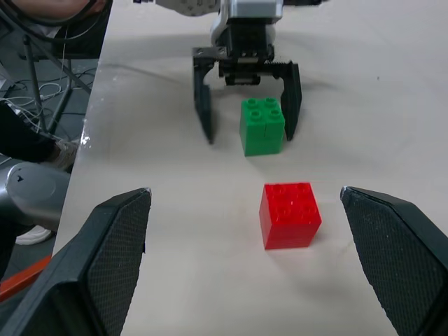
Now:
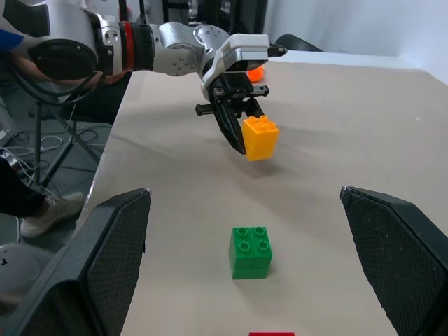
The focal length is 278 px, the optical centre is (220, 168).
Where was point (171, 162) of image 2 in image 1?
[168, 60]
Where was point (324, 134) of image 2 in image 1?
[332, 22]
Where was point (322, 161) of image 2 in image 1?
[330, 47]
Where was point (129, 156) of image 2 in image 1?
[123, 59]
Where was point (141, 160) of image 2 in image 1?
[136, 62]
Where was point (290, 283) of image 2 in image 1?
[299, 155]
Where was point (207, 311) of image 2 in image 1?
[217, 183]
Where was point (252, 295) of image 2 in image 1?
[261, 166]
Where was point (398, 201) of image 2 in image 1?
on the gripper
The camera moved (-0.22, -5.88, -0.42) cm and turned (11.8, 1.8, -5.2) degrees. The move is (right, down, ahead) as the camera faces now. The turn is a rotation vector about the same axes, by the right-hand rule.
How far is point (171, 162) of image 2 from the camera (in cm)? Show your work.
In image 1: (168, 60)
Lens distortion: small
Without the rotation = (168, 60) rotated by (-11.8, -1.8, 5.2) degrees = (169, 117)
Disparity in y = 117 - 162 = -45 px
Pixels from centre = 117 - 168 = -51 px
Depth = (focal length * move down - pixels from centre * move ahead) / disparity = (278 * (-5.88) - (-51) * (-0.42)) / (-45) = (-1634.64 - 21.42) / (-45) = -1656.06 / (-45) = 36.8 cm
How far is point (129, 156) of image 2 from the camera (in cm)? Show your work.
In image 1: (123, 59)
Lens distortion: small
Without the rotation = (123, 59) rotated by (-11.8, -1.8, 5.2) degrees = (126, 112)
Disparity in y = 112 - 156 = -44 px
Pixels from centre = 112 - 168 = -56 px
Depth = (focal length * move down - pixels from centre * move ahead) / disparity = (278 * (-5.88) - (-56) * (-0.42)) / (-44) = (-1634.64 - 23.52) / (-44) = -1658.16 / (-44) = 37.7 cm
